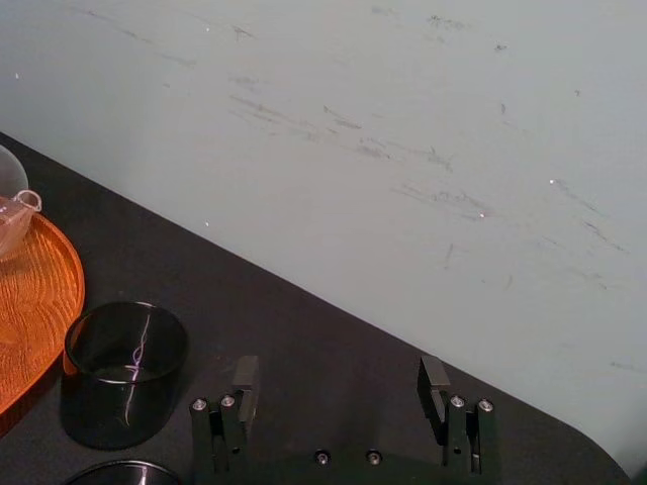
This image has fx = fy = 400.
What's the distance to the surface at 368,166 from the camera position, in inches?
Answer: 15.3 inches.
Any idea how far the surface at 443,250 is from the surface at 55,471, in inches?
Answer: 13.5 inches.
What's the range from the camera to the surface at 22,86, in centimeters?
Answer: 48.1 centimeters.
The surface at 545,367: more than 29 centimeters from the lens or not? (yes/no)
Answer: Yes.
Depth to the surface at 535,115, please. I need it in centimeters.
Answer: 33.5 centimeters.
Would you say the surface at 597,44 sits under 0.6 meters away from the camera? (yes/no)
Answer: Yes.
